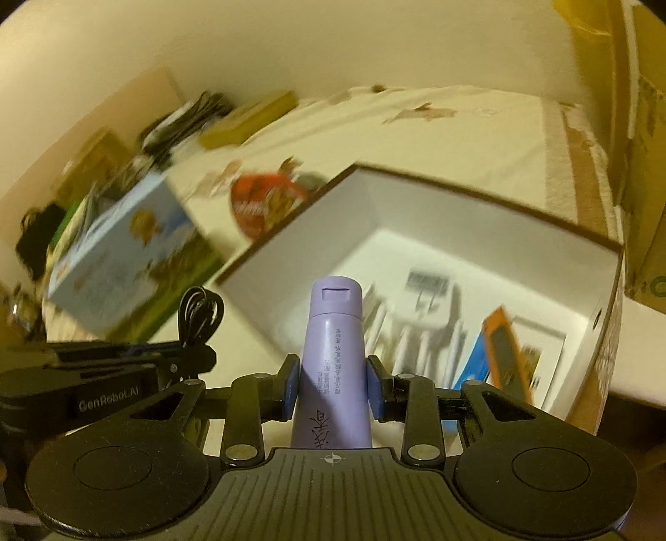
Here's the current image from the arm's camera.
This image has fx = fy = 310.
| the spot at (540, 121) camera distance | 0.528 m. |
| distance the spot at (496, 53) to the spot at (101, 151) | 1.659 m. |
| distance camera to the spot at (299, 126) | 0.912 m. |
| the spot at (552, 304) / the spot at (540, 121) distance | 0.529 m. |
| camera-nearest of the spot at (496, 53) and the spot at (552, 304) | The spot at (552, 304). |
| est. distance the spot at (345, 350) to the spot at (299, 126) | 0.964 m. |
| sensor-to-spot at (345, 350) distance | 0.129 m. |
